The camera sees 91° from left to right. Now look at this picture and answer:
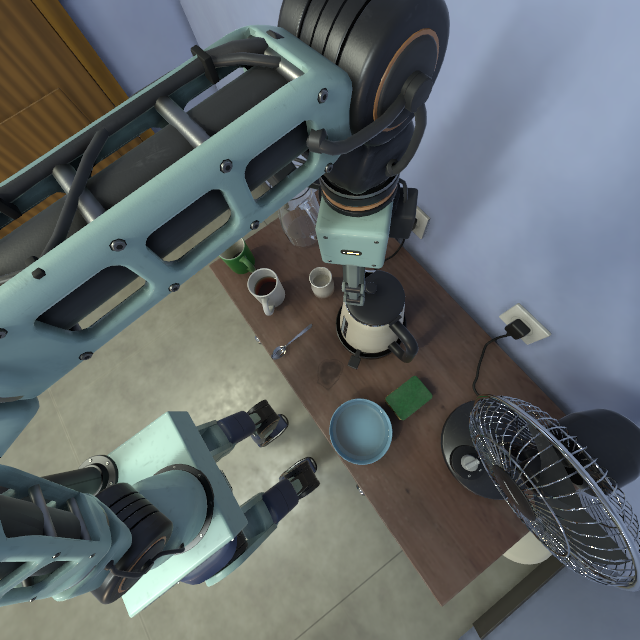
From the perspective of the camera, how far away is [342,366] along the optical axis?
2.624 feet

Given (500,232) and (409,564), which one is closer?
(500,232)

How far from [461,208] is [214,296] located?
1547 mm

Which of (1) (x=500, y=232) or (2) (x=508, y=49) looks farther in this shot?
(1) (x=500, y=232)

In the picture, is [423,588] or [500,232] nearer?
[500,232]

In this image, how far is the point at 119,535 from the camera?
14.02 inches

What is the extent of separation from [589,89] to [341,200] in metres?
0.317

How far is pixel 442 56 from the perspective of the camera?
0.522ft

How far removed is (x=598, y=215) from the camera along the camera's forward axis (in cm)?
39.4

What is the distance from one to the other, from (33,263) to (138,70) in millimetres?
1701

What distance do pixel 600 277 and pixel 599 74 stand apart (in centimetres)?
25.9

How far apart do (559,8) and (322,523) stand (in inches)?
67.56

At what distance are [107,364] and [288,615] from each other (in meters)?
1.576

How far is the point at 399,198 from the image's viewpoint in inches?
10.66

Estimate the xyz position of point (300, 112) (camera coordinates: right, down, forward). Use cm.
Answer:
(-0.8, -8.7, 13.0)

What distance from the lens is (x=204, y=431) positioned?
91.9 centimetres

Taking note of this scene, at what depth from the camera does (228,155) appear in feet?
0.402

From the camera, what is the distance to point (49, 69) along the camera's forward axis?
1119 mm

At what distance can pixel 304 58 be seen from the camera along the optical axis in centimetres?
13.2

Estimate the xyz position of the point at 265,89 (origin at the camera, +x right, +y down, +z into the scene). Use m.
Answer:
(-0.024, -0.101, 0.136)

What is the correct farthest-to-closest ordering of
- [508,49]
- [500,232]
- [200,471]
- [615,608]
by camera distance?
[615,608] > [200,471] > [500,232] > [508,49]

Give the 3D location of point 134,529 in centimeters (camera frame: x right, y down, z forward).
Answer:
(-24.5, 27.7, 41.0)

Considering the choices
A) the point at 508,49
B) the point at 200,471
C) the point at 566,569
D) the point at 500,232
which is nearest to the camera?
the point at 508,49
